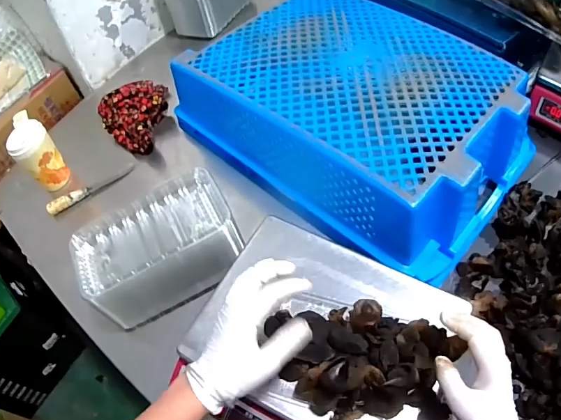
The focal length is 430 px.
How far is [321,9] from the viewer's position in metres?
0.754

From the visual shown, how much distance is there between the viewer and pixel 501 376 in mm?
332

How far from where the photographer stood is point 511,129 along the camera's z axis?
56.8 centimetres

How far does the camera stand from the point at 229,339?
14.44 inches

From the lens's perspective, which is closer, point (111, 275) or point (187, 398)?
point (187, 398)

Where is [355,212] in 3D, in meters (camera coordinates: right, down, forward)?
(0.104, 0.004, 0.595)

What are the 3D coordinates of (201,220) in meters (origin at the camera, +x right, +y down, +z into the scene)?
(-0.110, 0.014, 0.592)

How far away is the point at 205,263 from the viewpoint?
59.1cm

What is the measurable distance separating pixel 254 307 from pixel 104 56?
2.890 feet

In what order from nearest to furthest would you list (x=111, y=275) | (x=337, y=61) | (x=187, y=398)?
(x=187, y=398) → (x=111, y=275) → (x=337, y=61)

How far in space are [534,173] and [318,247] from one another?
1.498ft

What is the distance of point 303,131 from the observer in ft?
1.921

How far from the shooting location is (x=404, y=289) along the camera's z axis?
0.490 metres

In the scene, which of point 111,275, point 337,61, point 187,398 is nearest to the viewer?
point 187,398

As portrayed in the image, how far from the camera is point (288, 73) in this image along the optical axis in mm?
654

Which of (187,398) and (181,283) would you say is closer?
(187,398)

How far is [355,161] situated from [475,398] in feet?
1.058

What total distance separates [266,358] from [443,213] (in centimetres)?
31.7

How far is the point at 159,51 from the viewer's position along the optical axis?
1.065 m

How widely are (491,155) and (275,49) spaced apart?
395 millimetres

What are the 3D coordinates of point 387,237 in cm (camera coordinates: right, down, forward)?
(14.5, 3.7, 57.0)

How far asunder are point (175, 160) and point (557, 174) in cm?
72.9
